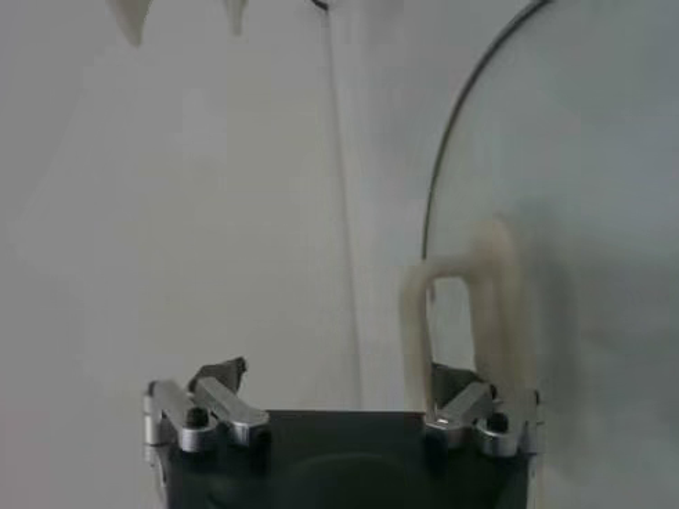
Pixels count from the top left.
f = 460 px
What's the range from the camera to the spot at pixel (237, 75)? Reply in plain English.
Close to 0.571 meters.
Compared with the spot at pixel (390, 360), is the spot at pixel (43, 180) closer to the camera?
No
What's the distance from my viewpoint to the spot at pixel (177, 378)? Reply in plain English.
0.558 meters.
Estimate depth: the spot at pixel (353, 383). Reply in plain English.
That's 0.582 meters.
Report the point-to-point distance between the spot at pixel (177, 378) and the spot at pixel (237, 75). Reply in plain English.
0.389 meters or so.
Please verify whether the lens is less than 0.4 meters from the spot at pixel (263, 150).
No
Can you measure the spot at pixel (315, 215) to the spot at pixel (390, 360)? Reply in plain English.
The distance is about 0.213 meters.
